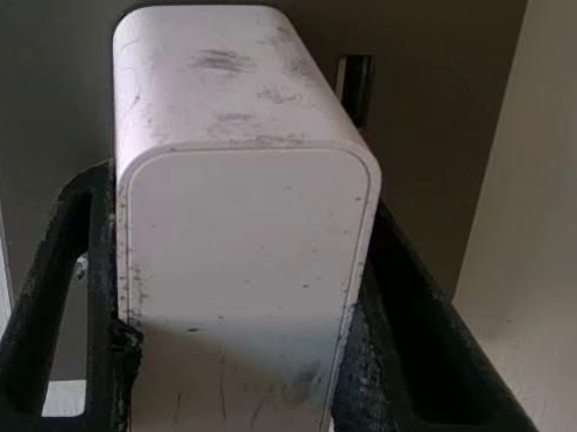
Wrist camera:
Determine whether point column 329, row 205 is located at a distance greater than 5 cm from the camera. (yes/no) Yes
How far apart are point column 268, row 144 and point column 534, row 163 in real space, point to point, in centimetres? I'd say 8.1 cm.
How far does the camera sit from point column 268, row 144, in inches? That's 3.4 in.
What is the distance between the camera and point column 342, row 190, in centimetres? Maybe 9.2 cm.
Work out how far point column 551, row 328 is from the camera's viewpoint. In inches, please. Point column 551, row 328 sits about 6.9 in away.
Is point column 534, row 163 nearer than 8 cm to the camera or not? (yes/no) No
